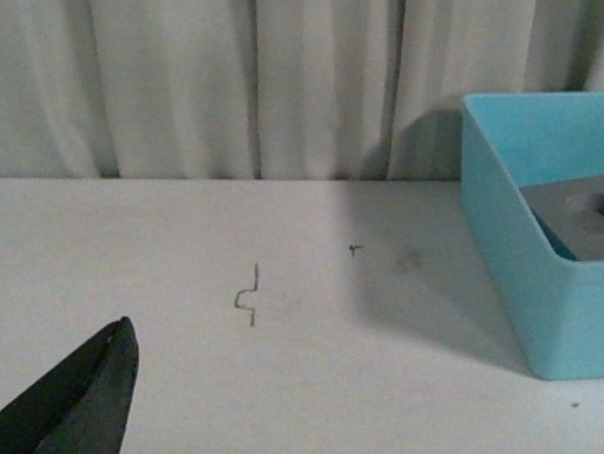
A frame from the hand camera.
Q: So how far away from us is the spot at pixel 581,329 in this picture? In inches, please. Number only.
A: 15.9
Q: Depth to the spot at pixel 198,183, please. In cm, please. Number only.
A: 64.0
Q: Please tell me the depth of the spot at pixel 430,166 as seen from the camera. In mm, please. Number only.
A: 626
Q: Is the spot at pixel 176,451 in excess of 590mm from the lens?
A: No.
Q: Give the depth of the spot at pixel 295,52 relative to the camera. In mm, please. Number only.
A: 547
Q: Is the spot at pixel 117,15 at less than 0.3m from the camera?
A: No.
